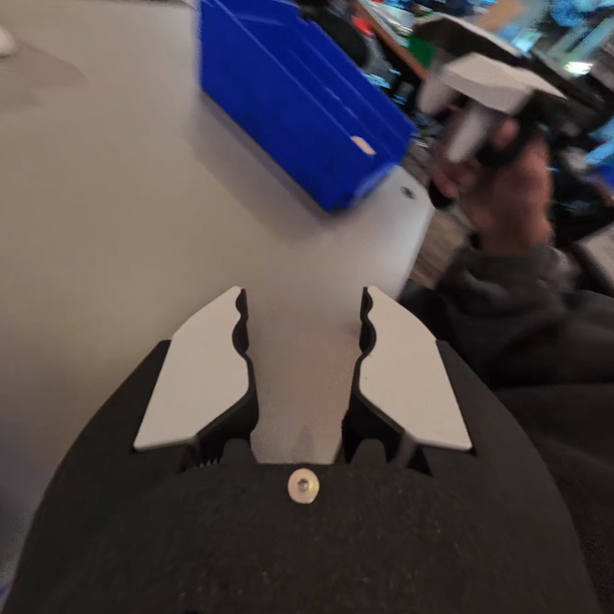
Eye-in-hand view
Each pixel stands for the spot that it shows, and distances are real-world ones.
distance from the point at column 18, row 213 to the point at column 308, row 157 is roughly 29.6 cm
The depth of the point at column 98, row 23 is 33.2 cm.
Of the point at column 308, row 157 and the point at column 18, row 213, the one in front from the camera's view is the point at column 18, row 213.
The point at column 109, row 176 appears at a camera distance of 24.8 cm.
The distance between the lens and the point at column 330, row 330 is 29.2 cm.
The point at column 98, row 23 and the point at column 109, row 176 sit about 26.6 cm from each other.
Measured point to point, the point at column 330, row 330 and the point at column 12, row 21 are 47.1 cm apart.
